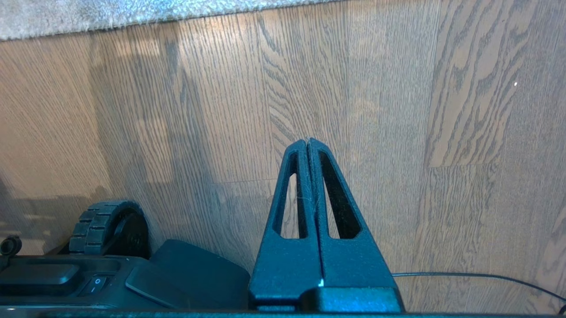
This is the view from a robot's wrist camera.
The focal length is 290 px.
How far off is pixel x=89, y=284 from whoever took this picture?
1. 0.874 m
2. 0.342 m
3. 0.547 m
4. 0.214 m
2
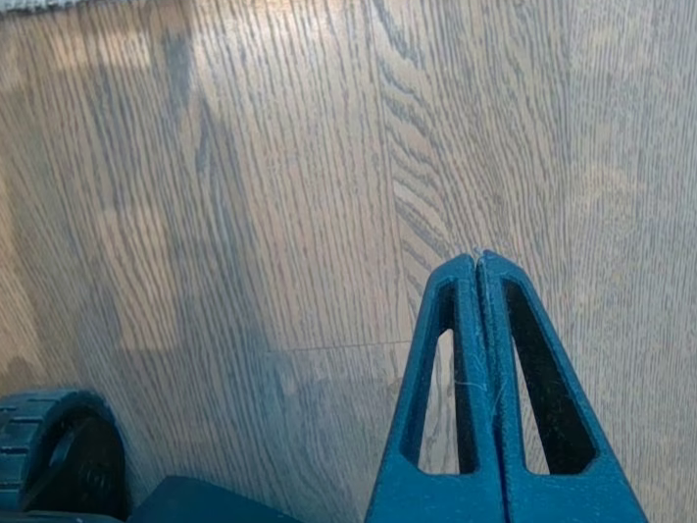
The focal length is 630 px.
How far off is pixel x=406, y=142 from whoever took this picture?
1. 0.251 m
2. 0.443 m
2
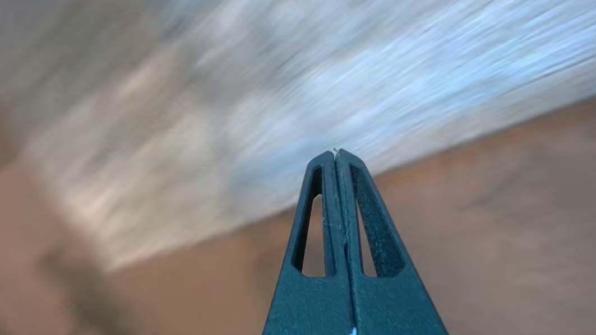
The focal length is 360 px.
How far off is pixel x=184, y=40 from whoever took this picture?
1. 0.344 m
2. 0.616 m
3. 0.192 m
1
